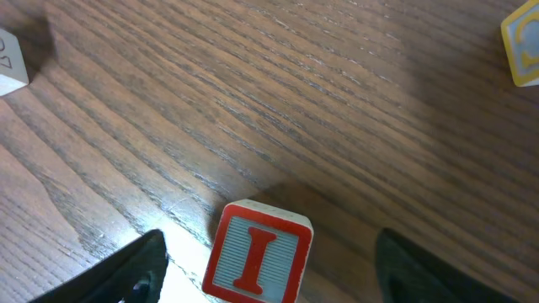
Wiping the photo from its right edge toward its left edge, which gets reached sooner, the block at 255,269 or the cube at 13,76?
the block

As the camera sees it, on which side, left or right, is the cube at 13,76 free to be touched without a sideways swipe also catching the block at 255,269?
left

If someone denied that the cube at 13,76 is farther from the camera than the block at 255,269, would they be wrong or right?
wrong

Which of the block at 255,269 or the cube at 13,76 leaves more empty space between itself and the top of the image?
the block

